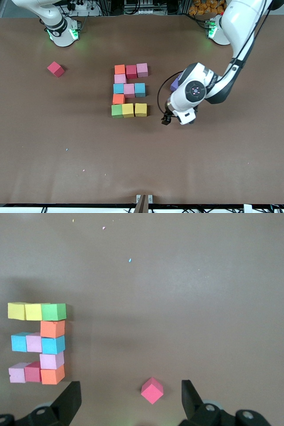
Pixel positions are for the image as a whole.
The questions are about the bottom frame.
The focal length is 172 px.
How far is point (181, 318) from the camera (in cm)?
64.0
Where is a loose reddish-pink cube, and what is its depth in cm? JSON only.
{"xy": [152, 390], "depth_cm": 63.0}
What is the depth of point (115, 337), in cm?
67.4
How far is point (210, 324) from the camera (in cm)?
63.4
